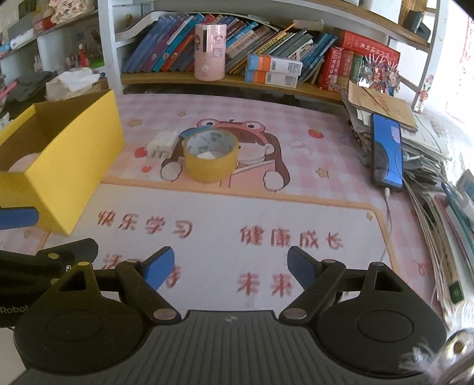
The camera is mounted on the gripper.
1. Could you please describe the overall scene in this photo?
A desk with a pink and white patterned surface stands in front of a wooden shelf filled with books. A few small items lie on the desk, with a yellow container to the left and a cluttered area to the right. Black gripper parts are visible along the bottom of the view.
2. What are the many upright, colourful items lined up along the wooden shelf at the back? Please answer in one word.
Books
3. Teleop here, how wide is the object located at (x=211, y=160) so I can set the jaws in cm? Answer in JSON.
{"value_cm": 8.4}
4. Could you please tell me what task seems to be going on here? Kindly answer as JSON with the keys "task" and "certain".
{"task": "possibly picking up or tidying items on a desk", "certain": false}
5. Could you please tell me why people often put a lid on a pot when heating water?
A lid keeps heat and steam in, so the water boils sooner and less energy is used.
